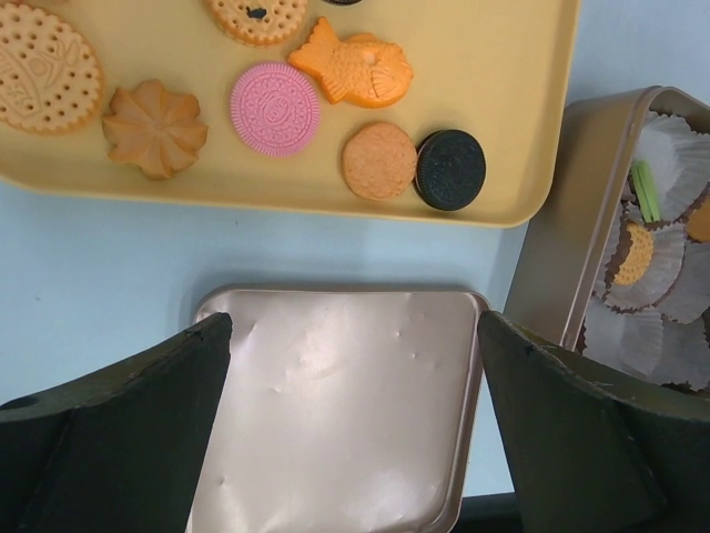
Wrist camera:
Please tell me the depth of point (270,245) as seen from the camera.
around 233 mm
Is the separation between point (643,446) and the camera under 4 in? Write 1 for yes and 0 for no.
1
